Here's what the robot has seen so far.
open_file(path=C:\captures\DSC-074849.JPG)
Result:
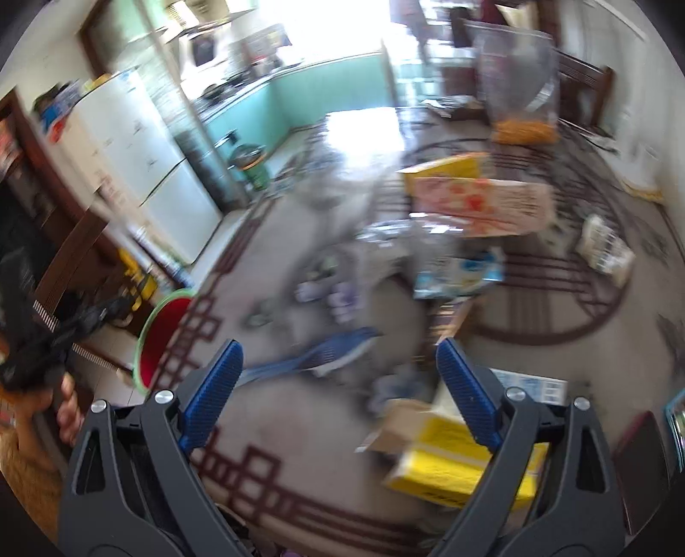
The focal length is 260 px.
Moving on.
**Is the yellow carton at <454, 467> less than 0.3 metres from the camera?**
Yes

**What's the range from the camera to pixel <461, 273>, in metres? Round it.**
Approximately 0.25 metres.

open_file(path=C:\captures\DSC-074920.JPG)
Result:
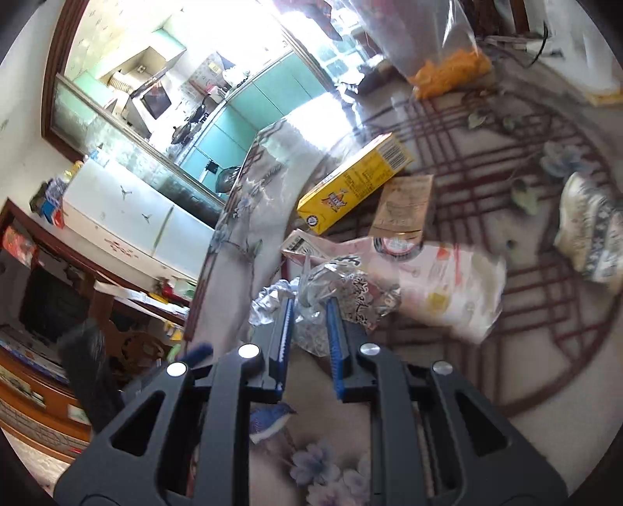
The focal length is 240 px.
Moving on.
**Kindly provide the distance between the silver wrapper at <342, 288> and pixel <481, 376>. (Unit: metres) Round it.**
It's about 0.13 metres.

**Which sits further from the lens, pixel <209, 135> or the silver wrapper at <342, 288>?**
Pixel <209, 135> is deeper.

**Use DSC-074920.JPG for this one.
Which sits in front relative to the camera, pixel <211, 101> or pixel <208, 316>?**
pixel <208, 316>

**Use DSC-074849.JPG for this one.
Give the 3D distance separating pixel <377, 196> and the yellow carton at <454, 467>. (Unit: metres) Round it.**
Roughly 0.37 metres.

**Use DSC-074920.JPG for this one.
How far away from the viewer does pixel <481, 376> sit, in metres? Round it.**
It's roughly 0.12 metres from the lens.

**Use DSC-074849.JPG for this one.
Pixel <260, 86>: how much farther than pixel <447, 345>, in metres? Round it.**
By about 2.02 metres.

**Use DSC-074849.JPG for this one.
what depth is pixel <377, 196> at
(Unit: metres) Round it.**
About 0.40 metres.

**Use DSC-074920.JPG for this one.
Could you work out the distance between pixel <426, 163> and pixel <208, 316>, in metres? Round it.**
They're about 0.39 metres apart.

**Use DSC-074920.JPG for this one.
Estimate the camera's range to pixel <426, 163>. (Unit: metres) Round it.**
It's 0.25 metres away.

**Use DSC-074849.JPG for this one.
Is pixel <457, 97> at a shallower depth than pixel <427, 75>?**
Yes

